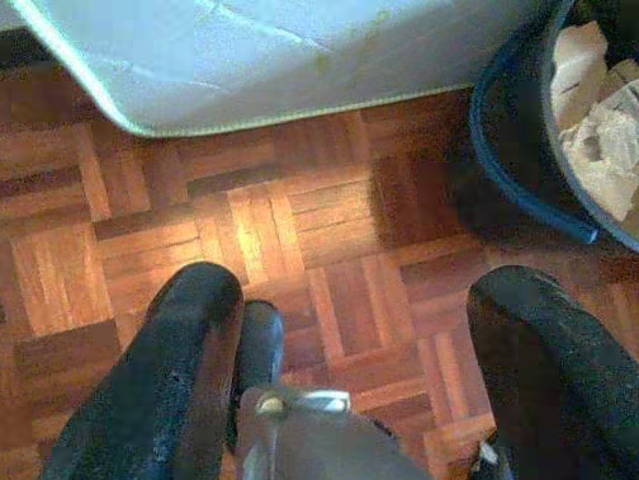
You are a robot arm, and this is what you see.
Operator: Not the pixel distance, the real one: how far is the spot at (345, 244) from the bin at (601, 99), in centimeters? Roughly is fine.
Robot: Roughly 32 centimetres in a straight line.
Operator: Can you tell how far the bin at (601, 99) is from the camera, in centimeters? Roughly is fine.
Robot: About 53 centimetres from the camera.
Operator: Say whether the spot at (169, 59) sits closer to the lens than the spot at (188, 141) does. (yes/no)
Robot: yes
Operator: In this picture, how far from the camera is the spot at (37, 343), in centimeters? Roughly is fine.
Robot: Roughly 61 centimetres from the viewpoint.
